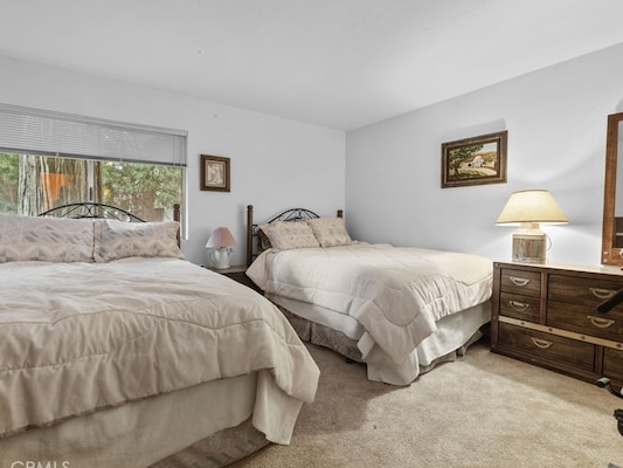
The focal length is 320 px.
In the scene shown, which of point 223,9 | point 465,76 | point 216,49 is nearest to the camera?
point 223,9

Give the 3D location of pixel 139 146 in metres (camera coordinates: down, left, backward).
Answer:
(-0.84, 1.67, -3.00)

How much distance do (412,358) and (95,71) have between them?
3365 mm

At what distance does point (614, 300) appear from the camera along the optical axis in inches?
46.1

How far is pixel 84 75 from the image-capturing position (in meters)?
2.67

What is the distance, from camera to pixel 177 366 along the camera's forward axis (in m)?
1.13

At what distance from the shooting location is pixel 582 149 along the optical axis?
8.66ft

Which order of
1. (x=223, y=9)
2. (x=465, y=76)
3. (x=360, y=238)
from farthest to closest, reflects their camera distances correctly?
1. (x=360, y=238)
2. (x=465, y=76)
3. (x=223, y=9)

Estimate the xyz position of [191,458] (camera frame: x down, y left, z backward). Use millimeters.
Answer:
(876, 474, -1239)

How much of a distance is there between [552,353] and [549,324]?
0.64ft

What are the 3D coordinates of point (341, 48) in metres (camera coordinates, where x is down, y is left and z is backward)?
(-1.38, -0.22, -2.38)

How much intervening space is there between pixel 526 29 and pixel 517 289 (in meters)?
1.82

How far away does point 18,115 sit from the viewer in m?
2.44

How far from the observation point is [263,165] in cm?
382

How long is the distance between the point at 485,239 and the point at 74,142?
3.88 m

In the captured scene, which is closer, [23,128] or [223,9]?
[223,9]

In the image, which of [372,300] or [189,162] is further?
[189,162]

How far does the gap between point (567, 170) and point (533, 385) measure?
173 cm

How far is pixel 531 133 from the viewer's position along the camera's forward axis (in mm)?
2895

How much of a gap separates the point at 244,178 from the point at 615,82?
129 inches

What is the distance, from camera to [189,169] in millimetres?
3266

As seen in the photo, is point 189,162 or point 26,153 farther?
point 189,162

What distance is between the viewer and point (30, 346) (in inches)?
36.7
